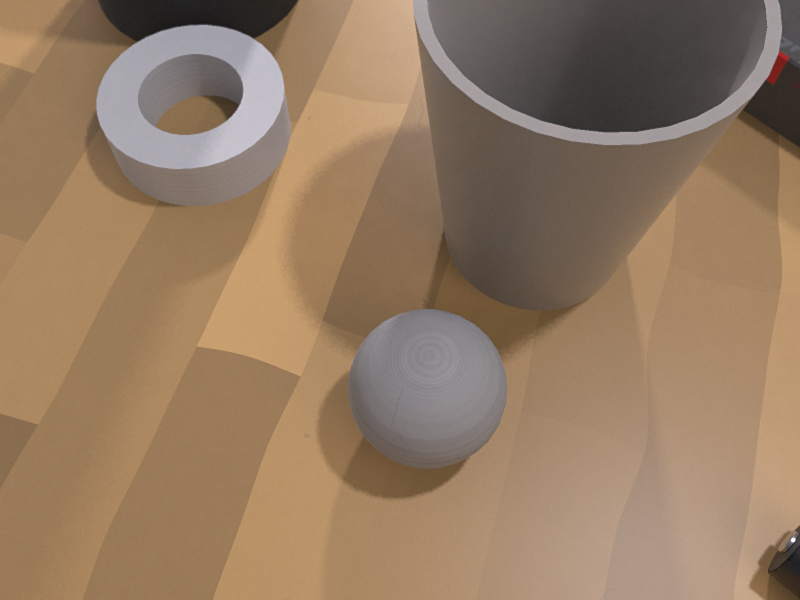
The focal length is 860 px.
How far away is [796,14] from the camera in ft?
0.872

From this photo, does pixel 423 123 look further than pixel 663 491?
Yes

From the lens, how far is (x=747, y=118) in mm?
282

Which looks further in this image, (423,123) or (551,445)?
(423,123)

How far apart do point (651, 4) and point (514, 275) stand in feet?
0.248

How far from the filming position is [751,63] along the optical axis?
0.588 feet

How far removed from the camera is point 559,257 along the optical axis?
0.697ft

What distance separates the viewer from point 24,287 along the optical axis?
251 mm

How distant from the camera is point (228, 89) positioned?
0.280 m

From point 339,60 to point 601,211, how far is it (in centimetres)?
13.8

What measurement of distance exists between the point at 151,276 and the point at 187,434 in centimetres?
5.1

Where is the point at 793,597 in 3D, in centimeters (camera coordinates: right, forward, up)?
(9.7, 21.2, -7.3)

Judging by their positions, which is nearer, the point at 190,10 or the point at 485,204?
the point at 485,204

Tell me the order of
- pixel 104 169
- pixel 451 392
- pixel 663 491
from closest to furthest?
1. pixel 451 392
2. pixel 663 491
3. pixel 104 169

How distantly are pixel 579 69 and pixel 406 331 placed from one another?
0.093 meters

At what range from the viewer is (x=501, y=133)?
170mm

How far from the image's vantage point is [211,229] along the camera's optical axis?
26.1cm

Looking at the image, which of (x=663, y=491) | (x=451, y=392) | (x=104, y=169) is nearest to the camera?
(x=451, y=392)

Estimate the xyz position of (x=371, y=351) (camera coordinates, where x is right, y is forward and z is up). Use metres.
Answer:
(-0.007, 0.205, -0.012)

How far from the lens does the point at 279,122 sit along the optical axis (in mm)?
261

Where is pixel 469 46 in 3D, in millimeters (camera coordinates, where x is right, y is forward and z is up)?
(18, 221, 65)

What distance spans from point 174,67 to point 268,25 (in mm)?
43
